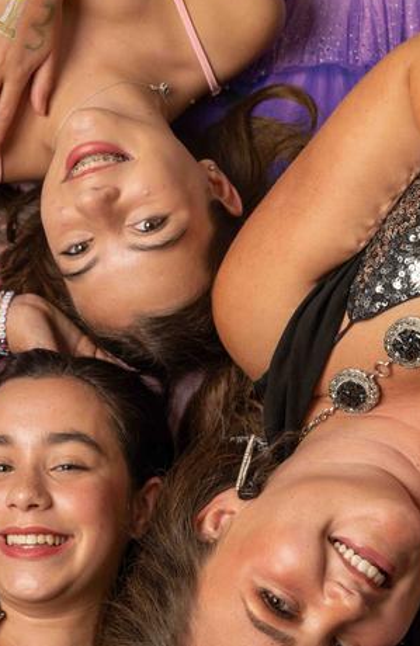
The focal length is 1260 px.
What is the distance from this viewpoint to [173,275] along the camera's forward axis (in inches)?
88.9

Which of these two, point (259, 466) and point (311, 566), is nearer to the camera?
point (311, 566)

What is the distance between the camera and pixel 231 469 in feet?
7.06

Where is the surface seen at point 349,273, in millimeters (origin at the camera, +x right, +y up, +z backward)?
(223, 79, -2034)

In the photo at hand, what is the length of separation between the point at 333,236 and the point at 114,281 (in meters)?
0.44

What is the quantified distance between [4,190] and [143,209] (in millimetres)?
593

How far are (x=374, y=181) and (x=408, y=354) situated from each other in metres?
0.28

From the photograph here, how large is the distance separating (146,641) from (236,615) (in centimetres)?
22

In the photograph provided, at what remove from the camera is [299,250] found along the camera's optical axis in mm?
2033

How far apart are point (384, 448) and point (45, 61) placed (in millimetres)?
1013

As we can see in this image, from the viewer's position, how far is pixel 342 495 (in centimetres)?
178

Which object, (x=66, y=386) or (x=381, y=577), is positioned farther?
(x=66, y=386)

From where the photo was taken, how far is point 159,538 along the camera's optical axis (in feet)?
6.76

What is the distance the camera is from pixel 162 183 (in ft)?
7.27

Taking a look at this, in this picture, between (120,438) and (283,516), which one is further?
(120,438)

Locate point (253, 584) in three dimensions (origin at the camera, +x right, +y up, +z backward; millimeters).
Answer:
(62, -371, -1769)

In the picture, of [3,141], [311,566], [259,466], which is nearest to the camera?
[311,566]

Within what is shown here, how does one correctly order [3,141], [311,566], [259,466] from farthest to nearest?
1. [3,141]
2. [259,466]
3. [311,566]

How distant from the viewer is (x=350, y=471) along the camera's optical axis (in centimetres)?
186

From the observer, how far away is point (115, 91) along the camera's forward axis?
239cm

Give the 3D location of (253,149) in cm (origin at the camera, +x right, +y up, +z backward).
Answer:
(9, 36, -265)

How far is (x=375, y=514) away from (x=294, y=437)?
36 centimetres

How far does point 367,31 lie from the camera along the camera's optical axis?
2810 millimetres
